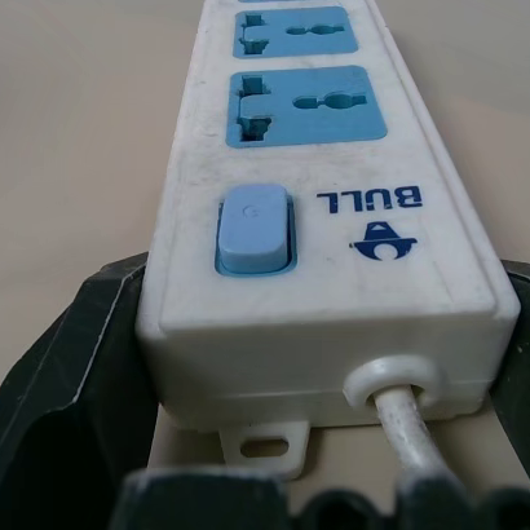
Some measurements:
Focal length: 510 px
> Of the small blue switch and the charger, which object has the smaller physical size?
The small blue switch
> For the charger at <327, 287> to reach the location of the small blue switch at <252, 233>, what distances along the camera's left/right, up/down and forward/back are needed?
Left: 1.1 centimeters / up: 0.8 centimeters / forward: 0.3 centimeters
